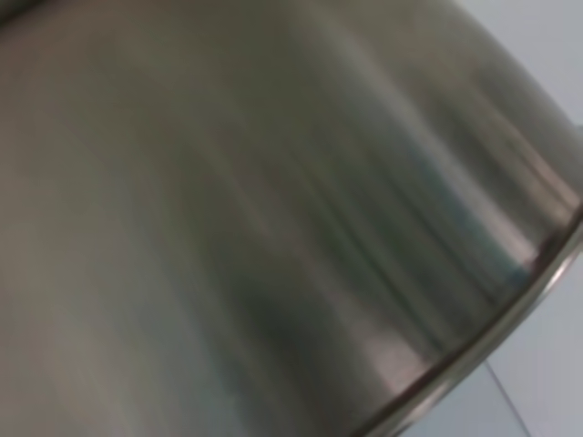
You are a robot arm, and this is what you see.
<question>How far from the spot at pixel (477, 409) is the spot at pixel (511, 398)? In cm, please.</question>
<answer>around 10.0 centimetres</answer>
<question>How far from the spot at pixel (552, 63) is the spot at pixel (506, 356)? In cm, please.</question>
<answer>around 37.2 centimetres</answer>
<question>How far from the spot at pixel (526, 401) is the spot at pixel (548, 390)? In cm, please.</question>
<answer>around 3.9 centimetres</answer>
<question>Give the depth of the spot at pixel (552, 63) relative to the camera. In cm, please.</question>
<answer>around 61.2 centimetres</answer>
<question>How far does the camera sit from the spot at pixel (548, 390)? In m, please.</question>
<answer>around 0.702 metres</answer>
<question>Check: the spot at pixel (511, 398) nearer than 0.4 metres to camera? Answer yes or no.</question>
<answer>no</answer>
